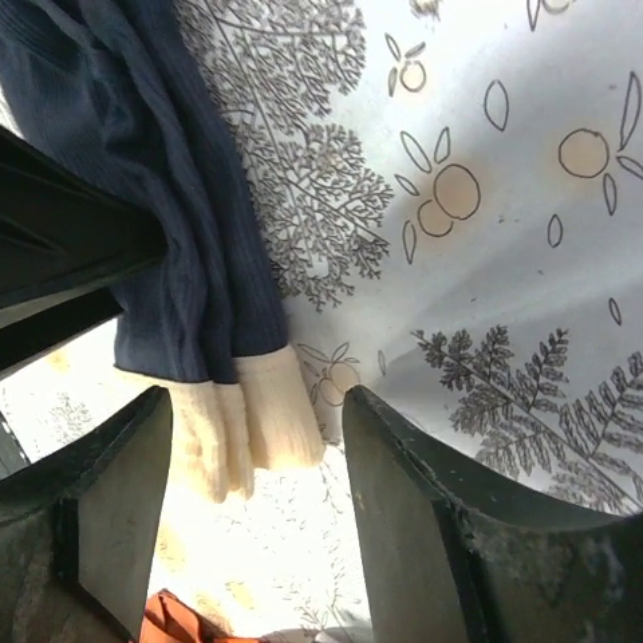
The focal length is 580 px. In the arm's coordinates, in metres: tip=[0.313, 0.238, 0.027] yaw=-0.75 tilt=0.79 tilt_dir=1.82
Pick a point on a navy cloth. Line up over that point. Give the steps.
Navy cloth: at (98, 73)
Going straight down, the gripper lands at: (302, 368)
Gap right in the picture ~ -0.059 m
Gap up in the picture ~ 0.075 m
Picture right, in the arm's axes = (cos(yaw), sin(yaw)) = (cos(-0.75), sin(-0.75)) = (0.732, -0.682)
Picture up, in the arm's axes = (-sin(yaw), cos(yaw)) = (0.682, 0.732)
Move = gap right * picture right + gap up * picture up = -0.059 * (0.732, -0.682) + 0.075 * (0.682, 0.732) = (0.008, 0.095) m
Target = tip + move = (0.313, 0.238) + (0.008, 0.095) = (0.321, 0.333) m
Distance to move = sqrt(0.008**2 + 0.095**2) = 0.095 m
Lined up before the move (within 0.02 m)? 0.095 >= 0.02, so no
